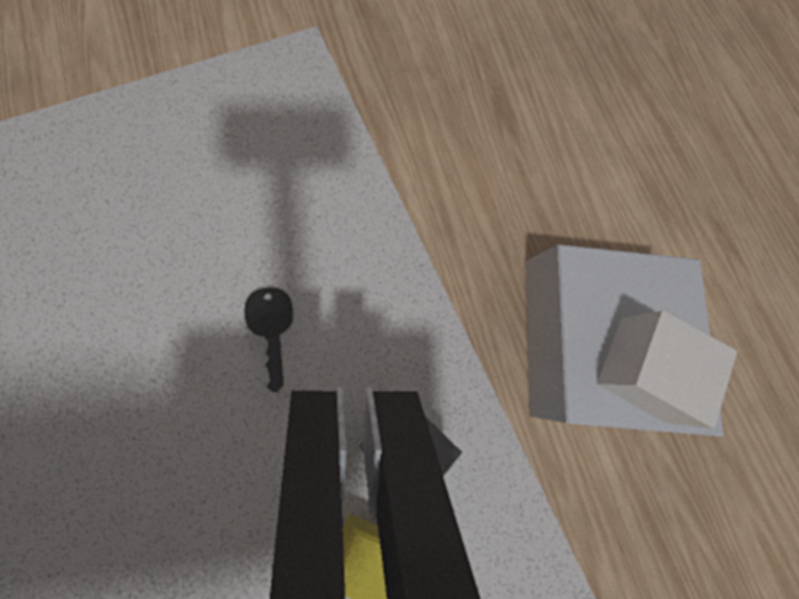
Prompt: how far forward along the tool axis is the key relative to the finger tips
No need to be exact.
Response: 9 centimeters

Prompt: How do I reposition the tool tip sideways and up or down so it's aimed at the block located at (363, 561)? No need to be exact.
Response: 1 centimeter right, then 9 centimeters down

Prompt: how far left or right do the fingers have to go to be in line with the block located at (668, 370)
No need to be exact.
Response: 13 centimeters right

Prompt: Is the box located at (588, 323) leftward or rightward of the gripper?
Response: right

